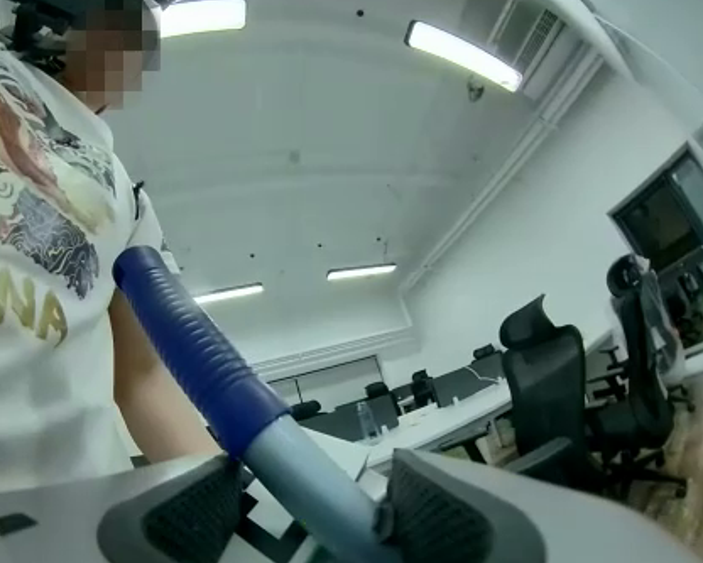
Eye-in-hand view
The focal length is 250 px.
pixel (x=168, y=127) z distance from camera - 199.9 cm
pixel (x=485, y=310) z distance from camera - 418.4 cm
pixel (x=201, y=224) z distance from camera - 313.7 cm
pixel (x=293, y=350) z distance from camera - 488.2 cm
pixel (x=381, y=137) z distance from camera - 310.2 cm
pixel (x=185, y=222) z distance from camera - 298.1 cm
